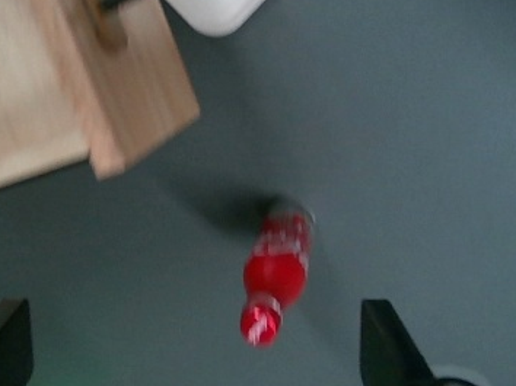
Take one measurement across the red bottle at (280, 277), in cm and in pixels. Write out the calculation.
Physical span ≈ 4.9 cm
Edge pixels: (247, 264), (304, 287)
Span in the image = √((304 − 247)² + (287 − 264)²) = 61 px
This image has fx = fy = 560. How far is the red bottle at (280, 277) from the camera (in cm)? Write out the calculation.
Depth = focal length × physical span ÷ span in the image = 560 × 4.9 ÷ 61 = 45.0 cm
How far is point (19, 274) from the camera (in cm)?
66.3
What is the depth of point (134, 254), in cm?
62.0
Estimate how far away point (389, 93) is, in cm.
51.9
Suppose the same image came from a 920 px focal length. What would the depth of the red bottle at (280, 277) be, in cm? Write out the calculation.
Depth = focal length × physical span ÷ span in the image = 920 × 4.9 ÷ 61 = 73.9 cm
